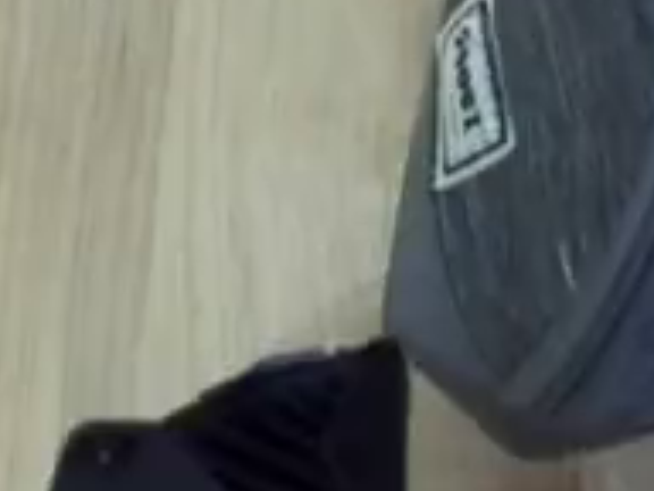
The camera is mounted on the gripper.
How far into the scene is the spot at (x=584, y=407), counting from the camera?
The depth of the spot at (x=584, y=407) is 221 mm.

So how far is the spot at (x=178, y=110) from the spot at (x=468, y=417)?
The vector from the spot at (x=178, y=110) to the spot at (x=468, y=417) has a length of 98 mm.

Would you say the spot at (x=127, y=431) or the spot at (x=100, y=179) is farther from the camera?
Ranking the spot at (x=127, y=431) and the spot at (x=100, y=179) by depth, the farther comes out as the spot at (x=100, y=179).

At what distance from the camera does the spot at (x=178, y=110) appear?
The camera's distance to the spot at (x=178, y=110) comes out to 288 mm.

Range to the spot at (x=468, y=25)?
The spot at (x=468, y=25) lies at roughly 244 mm from the camera.

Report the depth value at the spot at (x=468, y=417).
The range from the camera to the spot at (x=468, y=417) is 253 mm.

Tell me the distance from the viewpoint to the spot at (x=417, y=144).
Seen from the camera, the spot at (x=417, y=144) lies at a depth of 264 mm.

